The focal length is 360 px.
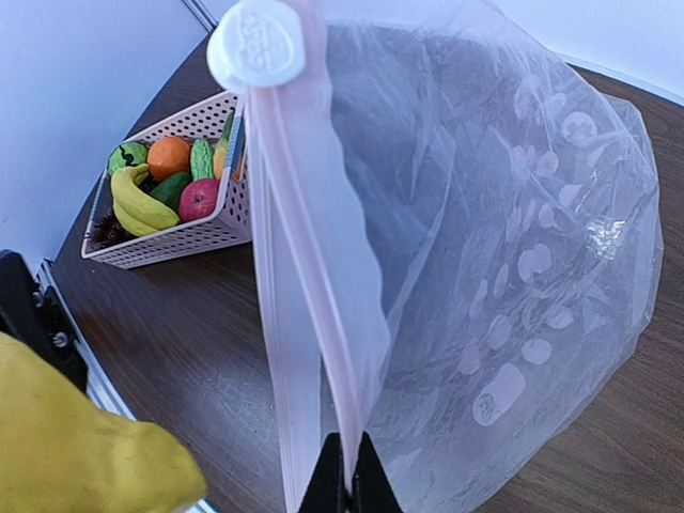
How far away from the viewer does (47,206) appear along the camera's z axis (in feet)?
2.018

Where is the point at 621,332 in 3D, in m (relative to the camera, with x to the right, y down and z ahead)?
(0.246, 0.070, 0.255)

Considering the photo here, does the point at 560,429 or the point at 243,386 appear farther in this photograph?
the point at 243,386

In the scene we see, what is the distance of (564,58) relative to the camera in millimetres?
379

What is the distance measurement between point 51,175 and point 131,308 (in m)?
0.429

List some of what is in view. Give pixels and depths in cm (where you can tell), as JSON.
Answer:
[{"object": "pink basket", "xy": [160, 244], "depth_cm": 42.6}, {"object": "apple", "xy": [199, 198], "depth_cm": 39.6}, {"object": "banana", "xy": [139, 203], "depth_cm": 40.3}, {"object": "clear spotted bag", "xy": [502, 267]}, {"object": "pink zipper", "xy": [310, 267]}]

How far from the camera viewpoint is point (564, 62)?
0.374 meters

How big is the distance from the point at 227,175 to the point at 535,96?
1.143 ft

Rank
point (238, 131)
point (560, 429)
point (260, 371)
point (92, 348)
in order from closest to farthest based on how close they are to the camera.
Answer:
point (560, 429) → point (260, 371) → point (238, 131) → point (92, 348)

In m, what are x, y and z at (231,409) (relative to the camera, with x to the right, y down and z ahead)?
(-0.131, 0.176, 0.370)

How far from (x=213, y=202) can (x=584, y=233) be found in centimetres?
39.2

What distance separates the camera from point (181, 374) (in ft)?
1.345

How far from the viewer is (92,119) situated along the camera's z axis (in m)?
0.637

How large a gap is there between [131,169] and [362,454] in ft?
1.713

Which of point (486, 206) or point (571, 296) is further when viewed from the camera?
point (486, 206)

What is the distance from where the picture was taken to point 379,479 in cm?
6.8

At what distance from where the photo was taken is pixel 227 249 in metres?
0.451

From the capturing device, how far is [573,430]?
250 millimetres
